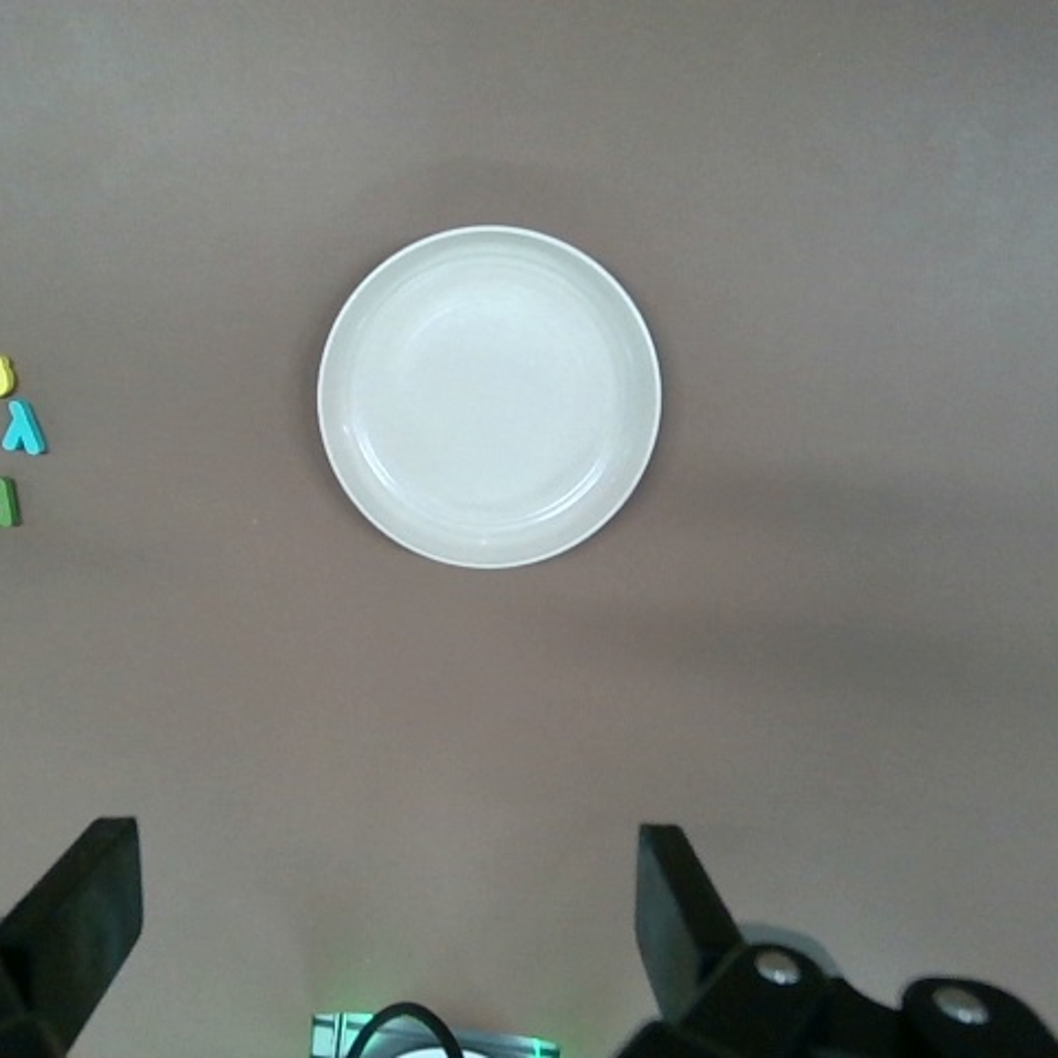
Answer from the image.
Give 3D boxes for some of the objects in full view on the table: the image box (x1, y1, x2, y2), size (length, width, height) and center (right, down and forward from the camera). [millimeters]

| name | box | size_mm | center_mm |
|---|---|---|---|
| white plate | [317, 227, 661, 569] | [195, 193, 21] | [-25, -75, 510] |

